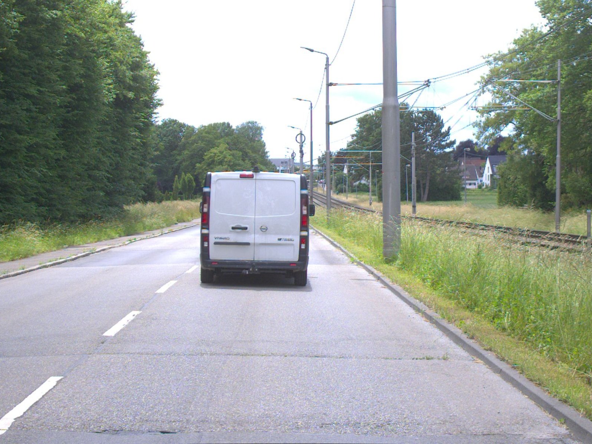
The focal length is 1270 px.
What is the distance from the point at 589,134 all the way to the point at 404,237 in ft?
153

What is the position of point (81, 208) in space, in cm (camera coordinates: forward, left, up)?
(5554, 942, 61)

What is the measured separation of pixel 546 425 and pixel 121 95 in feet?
161

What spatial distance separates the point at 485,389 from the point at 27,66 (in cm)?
3689

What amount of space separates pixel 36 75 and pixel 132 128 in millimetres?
20714

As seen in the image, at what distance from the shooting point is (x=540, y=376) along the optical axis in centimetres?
1039

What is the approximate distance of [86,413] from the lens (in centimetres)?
893

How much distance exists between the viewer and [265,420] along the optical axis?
876cm

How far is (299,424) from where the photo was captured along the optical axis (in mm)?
8639

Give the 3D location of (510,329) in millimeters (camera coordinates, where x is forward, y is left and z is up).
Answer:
(13961, -2359, -1177)

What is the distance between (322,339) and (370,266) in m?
15.6

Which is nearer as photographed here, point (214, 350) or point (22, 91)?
point (214, 350)

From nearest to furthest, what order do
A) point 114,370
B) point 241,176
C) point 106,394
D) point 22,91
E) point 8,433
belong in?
point 8,433 → point 106,394 → point 114,370 → point 241,176 → point 22,91

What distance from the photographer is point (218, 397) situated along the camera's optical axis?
9.65m

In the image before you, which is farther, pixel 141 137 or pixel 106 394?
pixel 141 137

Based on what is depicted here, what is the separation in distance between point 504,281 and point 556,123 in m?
60.3

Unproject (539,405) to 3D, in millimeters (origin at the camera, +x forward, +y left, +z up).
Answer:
(9767, -1872, -1398)

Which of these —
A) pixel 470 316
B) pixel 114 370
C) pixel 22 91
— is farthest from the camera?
pixel 22 91

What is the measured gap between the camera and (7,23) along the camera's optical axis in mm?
40341

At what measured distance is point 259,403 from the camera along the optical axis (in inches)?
376

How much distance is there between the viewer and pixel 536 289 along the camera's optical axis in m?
14.6

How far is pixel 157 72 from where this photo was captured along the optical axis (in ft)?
213

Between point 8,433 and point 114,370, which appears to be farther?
point 114,370
